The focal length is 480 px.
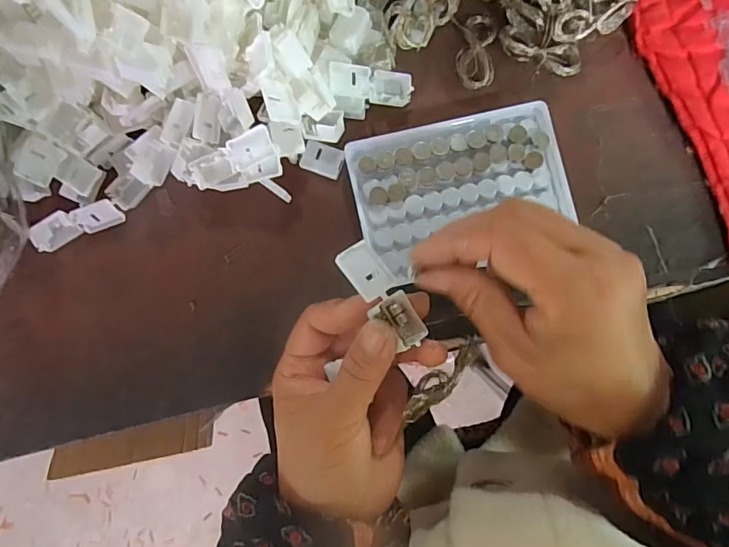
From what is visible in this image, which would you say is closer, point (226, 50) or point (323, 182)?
point (226, 50)

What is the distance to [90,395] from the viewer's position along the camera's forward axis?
311mm

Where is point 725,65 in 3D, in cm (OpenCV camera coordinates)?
(23.6, -13.6, 31.4)

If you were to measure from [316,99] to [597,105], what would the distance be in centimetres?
18.6

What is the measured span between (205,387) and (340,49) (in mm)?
227

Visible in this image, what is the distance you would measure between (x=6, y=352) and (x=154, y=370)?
99 millimetres

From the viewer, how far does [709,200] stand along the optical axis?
0.31m

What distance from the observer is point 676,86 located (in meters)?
0.32

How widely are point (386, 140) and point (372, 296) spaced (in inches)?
4.84

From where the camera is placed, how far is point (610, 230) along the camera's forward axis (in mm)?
315

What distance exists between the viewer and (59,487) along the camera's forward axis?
3.308 feet

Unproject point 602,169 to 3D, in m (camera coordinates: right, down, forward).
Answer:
(0.157, -0.069, 0.318)

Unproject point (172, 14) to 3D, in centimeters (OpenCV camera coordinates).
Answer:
(-10.3, -13.9, 25.8)

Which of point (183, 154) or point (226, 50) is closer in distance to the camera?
point (226, 50)

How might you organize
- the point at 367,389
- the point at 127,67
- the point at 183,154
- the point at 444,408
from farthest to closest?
the point at 444,408 → the point at 183,154 → the point at 127,67 → the point at 367,389

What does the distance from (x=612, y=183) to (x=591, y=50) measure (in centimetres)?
9.1

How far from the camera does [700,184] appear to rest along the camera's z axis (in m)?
0.32

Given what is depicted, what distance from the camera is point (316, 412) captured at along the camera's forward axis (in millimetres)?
239

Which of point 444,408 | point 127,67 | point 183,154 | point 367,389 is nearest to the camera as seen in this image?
point 367,389

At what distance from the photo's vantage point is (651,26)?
319 millimetres

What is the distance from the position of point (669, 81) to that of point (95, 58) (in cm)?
35.0

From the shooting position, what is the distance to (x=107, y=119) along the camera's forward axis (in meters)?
0.30
